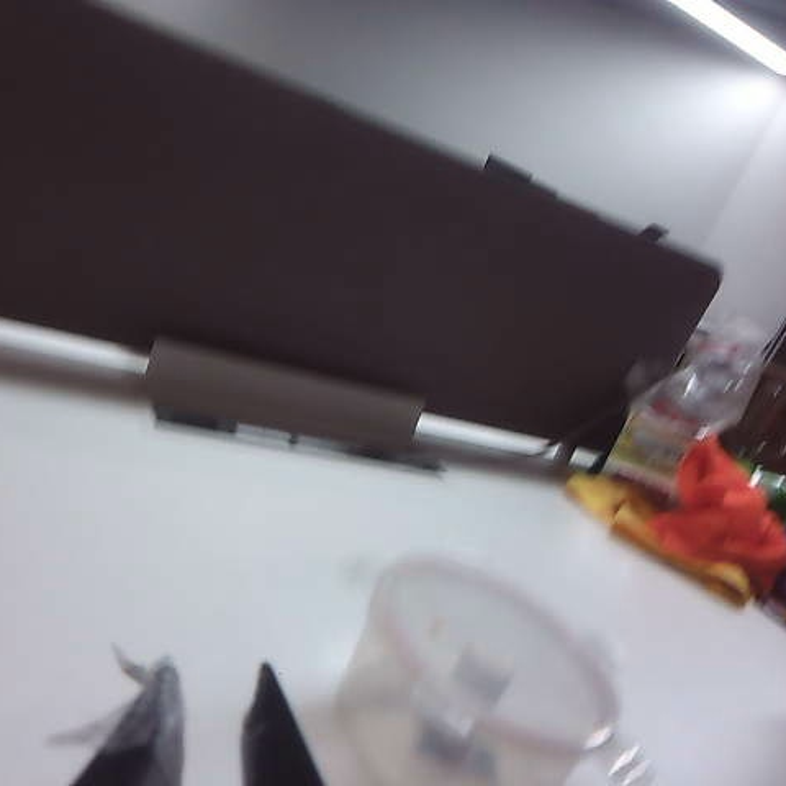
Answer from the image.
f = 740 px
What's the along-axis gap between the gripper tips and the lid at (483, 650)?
About 28.6 cm.
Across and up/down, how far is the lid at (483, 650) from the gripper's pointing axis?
13.3 cm to the right, 30.8 cm down.
